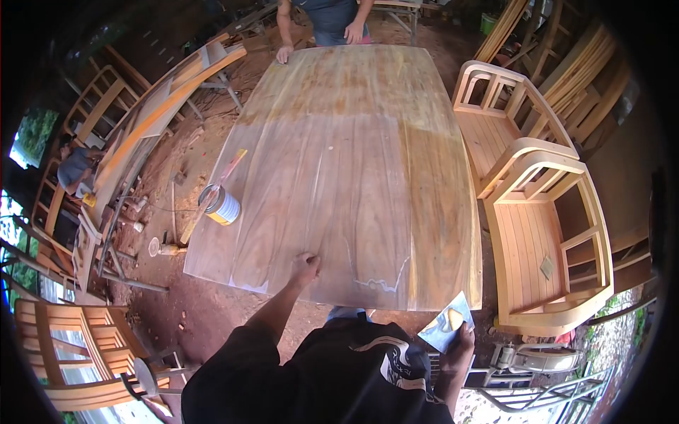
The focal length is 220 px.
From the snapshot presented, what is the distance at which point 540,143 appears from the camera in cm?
59.3

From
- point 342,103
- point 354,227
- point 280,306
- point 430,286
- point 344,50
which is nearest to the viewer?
point 280,306

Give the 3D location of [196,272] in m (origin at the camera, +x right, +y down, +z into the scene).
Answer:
(-0.482, 0.183, 0.642)

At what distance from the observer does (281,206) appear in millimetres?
694

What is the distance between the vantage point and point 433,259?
574 mm

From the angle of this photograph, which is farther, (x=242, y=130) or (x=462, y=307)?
(x=242, y=130)

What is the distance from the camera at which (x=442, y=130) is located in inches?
28.85

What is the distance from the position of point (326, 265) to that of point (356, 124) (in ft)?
1.789

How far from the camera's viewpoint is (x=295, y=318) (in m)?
1.253

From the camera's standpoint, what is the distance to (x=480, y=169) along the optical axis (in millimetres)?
1089

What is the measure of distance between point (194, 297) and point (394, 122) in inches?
69.43

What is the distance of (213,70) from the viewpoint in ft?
3.495

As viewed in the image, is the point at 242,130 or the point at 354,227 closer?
the point at 354,227

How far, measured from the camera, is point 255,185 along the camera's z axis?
73.5 centimetres

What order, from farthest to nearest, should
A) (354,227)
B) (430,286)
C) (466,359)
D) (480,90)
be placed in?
(480,90) > (354,227) > (430,286) > (466,359)

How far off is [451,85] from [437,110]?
2.383 meters

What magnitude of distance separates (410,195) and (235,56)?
1491 millimetres

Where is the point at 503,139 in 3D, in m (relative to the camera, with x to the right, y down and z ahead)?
(1.218, -0.576, 1.116)

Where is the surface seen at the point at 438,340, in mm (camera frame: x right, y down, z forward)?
(204, 232, 338)

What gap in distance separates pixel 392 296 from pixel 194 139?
8.957 ft

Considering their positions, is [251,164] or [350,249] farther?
[251,164]

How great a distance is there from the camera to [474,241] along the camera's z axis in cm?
57.2

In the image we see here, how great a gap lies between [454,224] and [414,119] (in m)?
0.447
